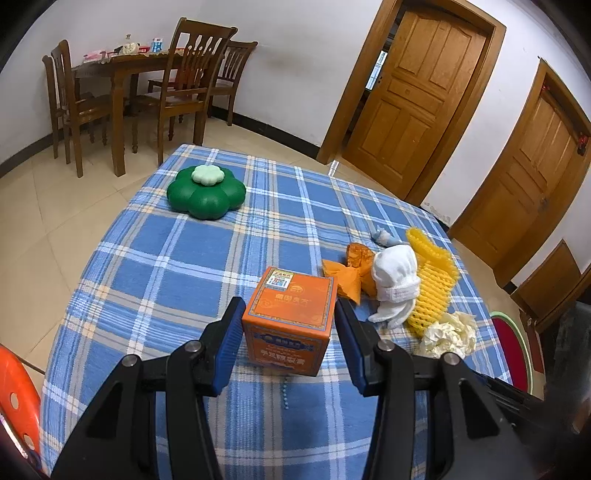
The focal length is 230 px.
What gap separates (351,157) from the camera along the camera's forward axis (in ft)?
7.01

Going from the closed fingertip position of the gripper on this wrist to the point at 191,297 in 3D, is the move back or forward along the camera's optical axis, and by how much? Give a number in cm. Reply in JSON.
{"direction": "forward", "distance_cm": 4.3}

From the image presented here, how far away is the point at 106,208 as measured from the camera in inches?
34.72

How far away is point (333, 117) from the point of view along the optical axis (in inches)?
65.77

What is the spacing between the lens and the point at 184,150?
0.34m

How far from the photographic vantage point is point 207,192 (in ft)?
0.76

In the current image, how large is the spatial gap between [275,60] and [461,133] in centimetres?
168.4

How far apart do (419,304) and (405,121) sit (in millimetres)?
2040

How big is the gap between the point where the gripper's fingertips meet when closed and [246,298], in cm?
7.3

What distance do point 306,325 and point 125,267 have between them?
173 millimetres

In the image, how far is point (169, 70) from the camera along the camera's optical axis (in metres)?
0.77

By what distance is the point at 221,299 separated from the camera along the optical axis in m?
0.18

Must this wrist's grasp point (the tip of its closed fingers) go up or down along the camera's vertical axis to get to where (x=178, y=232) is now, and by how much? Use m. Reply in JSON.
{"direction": "up", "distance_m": 0.047}

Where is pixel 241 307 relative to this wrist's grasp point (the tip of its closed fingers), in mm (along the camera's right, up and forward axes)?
(-25, 3, -23)

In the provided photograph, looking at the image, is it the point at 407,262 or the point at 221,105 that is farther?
the point at 221,105

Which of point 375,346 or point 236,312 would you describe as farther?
point 236,312

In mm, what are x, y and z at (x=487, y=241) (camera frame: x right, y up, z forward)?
(1973, 26, 1670)

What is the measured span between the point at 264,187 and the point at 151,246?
0.603 feet

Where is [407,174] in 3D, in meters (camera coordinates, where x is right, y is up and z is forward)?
(1.049, 0.640, 1.828)

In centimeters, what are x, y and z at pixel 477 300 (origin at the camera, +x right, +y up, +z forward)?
(32.2, -9.9, 29.2)

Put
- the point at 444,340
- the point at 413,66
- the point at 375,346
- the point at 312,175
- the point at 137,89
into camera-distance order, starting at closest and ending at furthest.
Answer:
the point at 375,346
the point at 444,340
the point at 312,175
the point at 413,66
the point at 137,89

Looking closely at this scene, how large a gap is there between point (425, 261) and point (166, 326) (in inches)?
10.69

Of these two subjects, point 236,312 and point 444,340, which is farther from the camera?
point 444,340

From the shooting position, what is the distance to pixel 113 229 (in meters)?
0.19

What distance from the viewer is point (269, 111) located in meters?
1.88

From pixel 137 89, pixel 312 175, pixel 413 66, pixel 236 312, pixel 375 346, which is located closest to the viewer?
pixel 375 346

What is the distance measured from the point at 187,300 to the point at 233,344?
0.328ft
